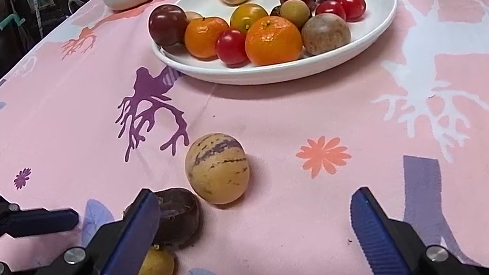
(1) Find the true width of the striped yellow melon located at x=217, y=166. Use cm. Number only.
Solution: 3.5
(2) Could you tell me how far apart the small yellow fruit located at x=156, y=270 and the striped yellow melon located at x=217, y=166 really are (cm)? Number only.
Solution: 6.6
